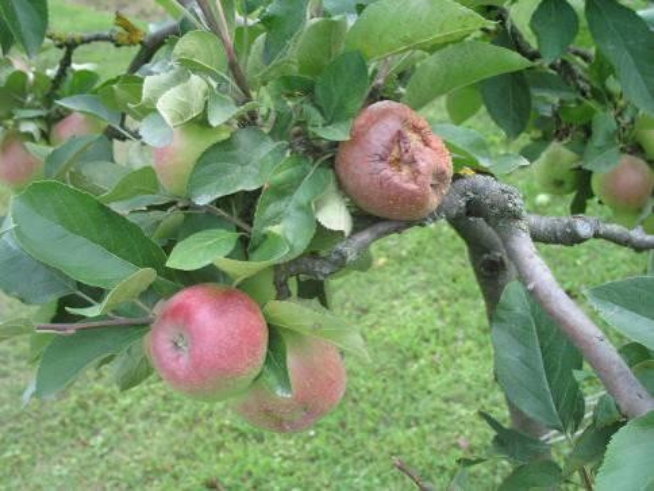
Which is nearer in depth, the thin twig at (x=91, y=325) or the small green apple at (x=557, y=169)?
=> The thin twig.
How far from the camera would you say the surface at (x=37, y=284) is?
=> 34.8 inches.
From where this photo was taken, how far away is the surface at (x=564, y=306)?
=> 31.1 inches.
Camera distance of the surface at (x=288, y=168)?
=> 31.7 inches.
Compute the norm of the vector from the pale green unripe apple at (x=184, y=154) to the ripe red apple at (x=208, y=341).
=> 4.9 inches.
